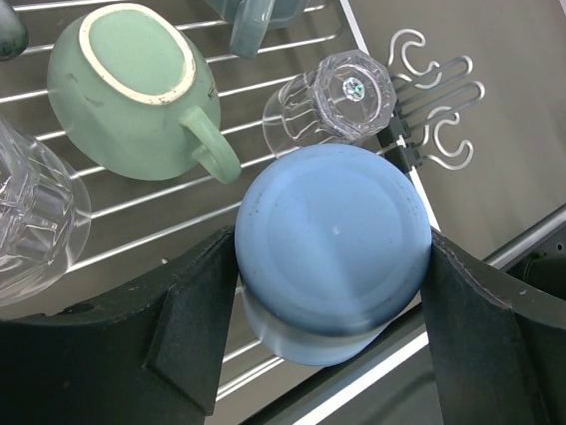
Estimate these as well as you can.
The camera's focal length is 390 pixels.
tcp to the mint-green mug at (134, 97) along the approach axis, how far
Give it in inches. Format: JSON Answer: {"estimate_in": 2.2}
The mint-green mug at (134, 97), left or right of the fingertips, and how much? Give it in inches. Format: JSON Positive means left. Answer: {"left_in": 3.3}
